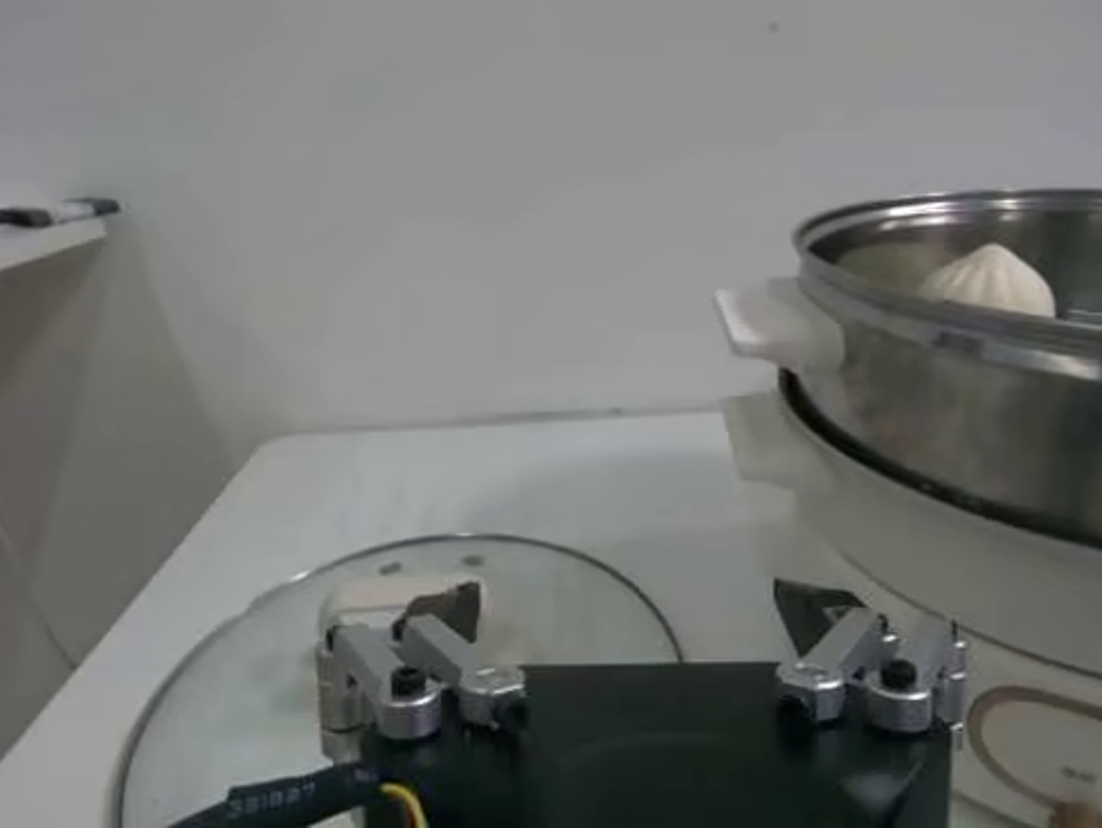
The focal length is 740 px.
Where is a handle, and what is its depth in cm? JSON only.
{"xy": [781, 331], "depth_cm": 31.0}
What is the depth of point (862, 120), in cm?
60.1
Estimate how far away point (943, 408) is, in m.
0.260
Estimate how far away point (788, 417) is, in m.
0.346
